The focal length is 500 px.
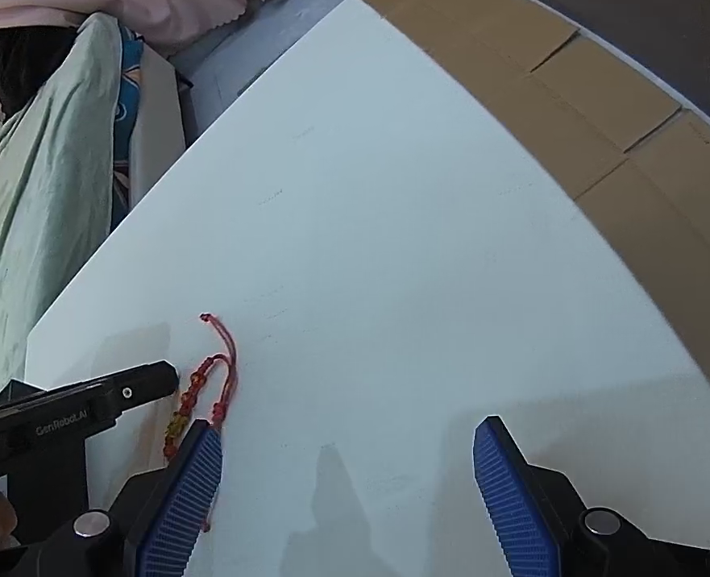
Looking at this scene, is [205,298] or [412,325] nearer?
[412,325]

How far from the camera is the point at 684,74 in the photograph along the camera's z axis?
53.1 centimetres

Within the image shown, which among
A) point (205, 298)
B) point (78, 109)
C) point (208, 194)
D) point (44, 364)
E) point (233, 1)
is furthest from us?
point (233, 1)

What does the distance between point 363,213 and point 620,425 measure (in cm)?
13.9

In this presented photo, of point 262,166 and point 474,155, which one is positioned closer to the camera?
point 474,155

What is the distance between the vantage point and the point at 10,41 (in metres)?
1.14

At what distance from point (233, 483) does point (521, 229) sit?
0.16 m

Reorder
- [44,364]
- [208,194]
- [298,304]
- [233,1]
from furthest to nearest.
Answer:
[233,1]
[44,364]
[208,194]
[298,304]

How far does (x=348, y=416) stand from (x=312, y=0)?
1.49m

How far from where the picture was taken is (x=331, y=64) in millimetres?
281

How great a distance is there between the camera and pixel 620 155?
61.1 cm

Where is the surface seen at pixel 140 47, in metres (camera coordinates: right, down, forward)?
(-0.653, -0.744, 1.293)

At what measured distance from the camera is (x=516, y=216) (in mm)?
171

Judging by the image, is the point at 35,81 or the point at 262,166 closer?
the point at 262,166

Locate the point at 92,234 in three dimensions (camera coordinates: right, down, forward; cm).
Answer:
(-38.2, -8.1, 64.8)

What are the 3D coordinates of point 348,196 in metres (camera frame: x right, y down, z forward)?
(-0.003, -0.043, 0.228)

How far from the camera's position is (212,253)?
0.919ft

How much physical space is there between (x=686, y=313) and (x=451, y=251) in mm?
474

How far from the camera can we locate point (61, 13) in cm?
115.3

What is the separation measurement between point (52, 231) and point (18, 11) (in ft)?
3.57

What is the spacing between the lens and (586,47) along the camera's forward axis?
0.70 m

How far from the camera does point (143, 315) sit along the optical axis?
0.30 meters

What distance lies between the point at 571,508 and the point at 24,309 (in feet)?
1.98
